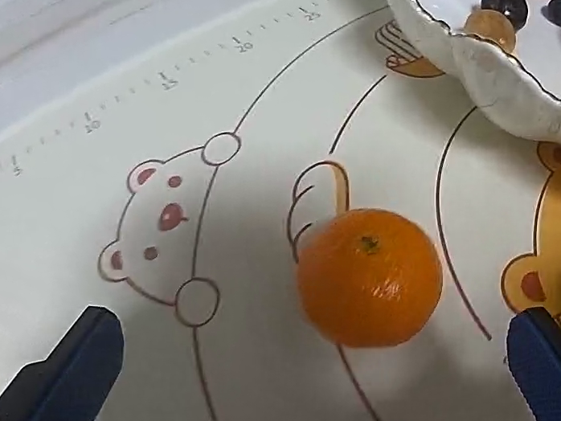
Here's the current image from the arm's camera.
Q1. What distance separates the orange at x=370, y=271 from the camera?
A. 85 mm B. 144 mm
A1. B

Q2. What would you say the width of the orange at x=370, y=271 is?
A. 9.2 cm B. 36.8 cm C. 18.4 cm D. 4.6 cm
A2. D

